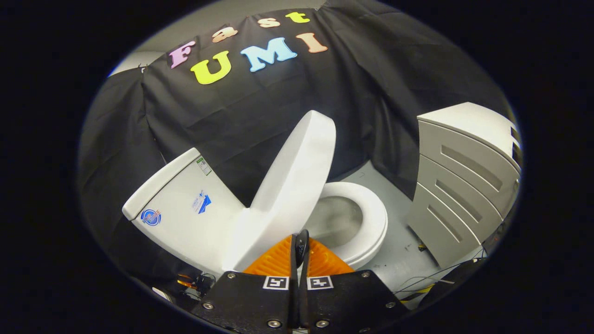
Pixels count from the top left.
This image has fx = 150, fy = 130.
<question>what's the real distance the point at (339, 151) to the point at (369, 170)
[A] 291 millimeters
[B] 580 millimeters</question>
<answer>[A]</answer>
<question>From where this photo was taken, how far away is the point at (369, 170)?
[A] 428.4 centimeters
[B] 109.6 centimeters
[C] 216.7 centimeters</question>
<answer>[B]</answer>
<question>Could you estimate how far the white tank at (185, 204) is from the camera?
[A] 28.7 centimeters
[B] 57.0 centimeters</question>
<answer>[A]</answer>
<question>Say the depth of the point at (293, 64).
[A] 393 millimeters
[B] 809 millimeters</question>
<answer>[B]</answer>
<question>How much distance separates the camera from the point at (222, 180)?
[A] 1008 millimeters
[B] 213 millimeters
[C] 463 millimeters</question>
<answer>[A]</answer>
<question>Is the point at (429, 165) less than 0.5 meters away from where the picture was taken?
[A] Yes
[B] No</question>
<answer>[A]</answer>
